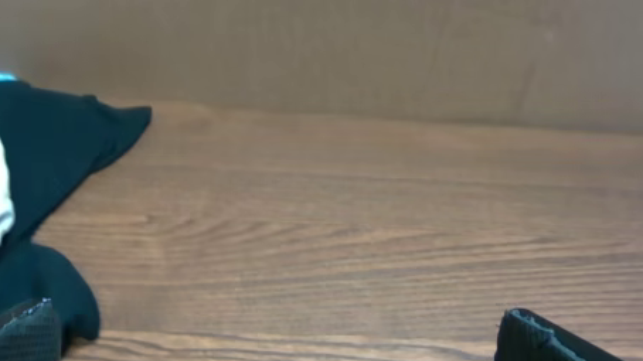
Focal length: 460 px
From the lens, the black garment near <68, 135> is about 18 in away.
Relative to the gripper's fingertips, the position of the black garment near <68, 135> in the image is higher.
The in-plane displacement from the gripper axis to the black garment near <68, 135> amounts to 9 in to the left and 4 in down.
